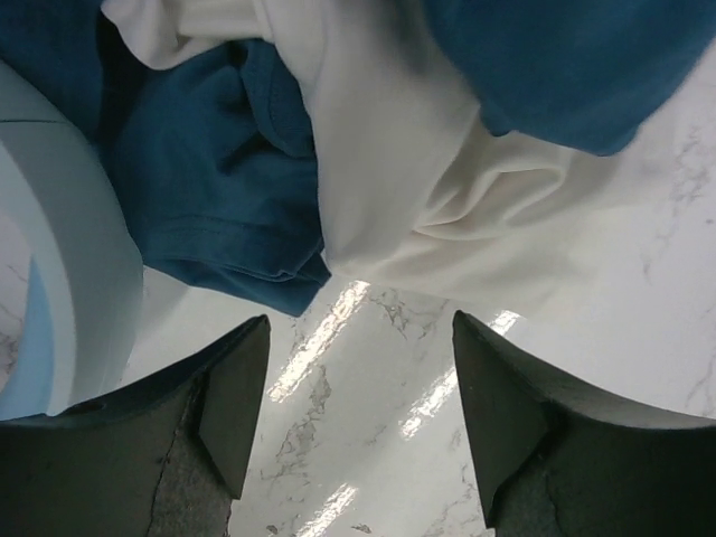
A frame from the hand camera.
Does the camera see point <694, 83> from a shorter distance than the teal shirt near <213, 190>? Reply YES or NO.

NO

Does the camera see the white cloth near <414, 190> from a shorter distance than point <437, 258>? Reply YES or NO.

YES

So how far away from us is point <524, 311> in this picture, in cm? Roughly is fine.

approximately 24 cm

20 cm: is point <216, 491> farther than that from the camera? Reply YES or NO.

NO

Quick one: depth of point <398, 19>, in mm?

approximately 127 mm

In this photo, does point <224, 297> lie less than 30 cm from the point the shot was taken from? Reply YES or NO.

YES

